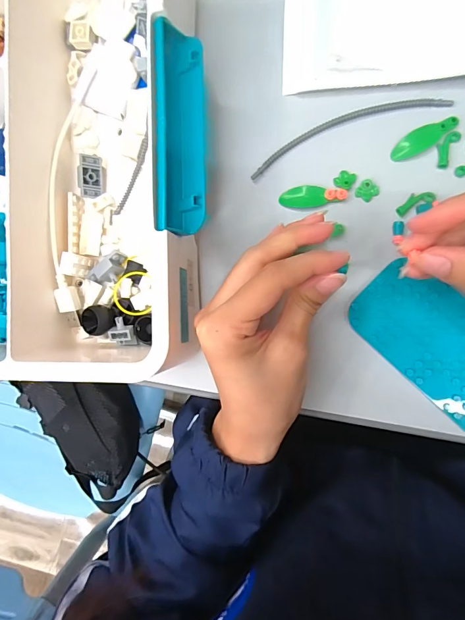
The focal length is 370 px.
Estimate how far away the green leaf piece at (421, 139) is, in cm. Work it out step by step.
Opposite edges: (391, 159), (458, 119)
True size: about 5.4 cm
Size in pixels = sqrt((458 - 391)^2 + (159 - 119)^2) = 78 px
Depth = focal length * true size / size in pixels = 370 * 5.4 / 78 = 25.6 cm
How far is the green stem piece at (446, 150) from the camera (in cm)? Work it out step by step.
Opposite edges: (454, 130), (437, 168)
True size: about 2.8 cm
Size in pixels = sqrt((454 - 437)^2 + (168 - 130)^2) = 42 px
Depth = focal length * true size / size in pixels = 370 * 2.8 / 42 = 24.7 cm
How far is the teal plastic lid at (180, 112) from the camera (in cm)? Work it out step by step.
Opposite edges: (178, 30), (181, 236)
True size: about 12.6 cm
Size in pixels = sqrt((181 - 178)^2 + (236 - 30)^2) = 206 px
Depth = focal length * true size / size in pixels = 370 * 12.6 / 206 = 22.6 cm
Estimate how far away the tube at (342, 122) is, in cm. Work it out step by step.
Opposite edges: (251, 175), (451, 100)
True size: about 15.4 cm
Size in pixels = sqrt((451 - 251)^2 + (175 - 100)^2) = 214 px
Depth = focal length * true size / size in pixels = 370 * 15.4 / 214 = 26.6 cm
